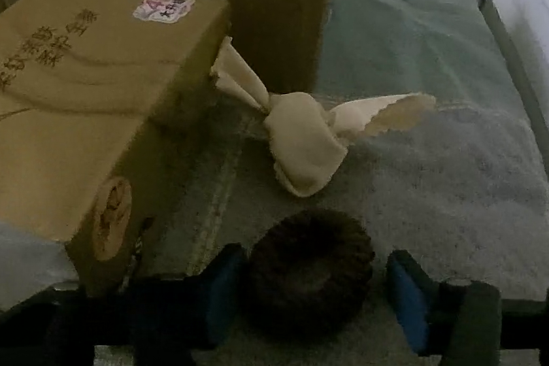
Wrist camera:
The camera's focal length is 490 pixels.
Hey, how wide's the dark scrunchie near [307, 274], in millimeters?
Roughly 38 mm.

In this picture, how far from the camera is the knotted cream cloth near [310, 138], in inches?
About 7.1 in.

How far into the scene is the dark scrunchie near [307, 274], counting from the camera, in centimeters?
About 14.9 cm.

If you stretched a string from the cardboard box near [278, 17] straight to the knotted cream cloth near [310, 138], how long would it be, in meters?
Around 0.065 m, point to point.

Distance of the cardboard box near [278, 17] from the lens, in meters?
I'd estimate 0.212 m.

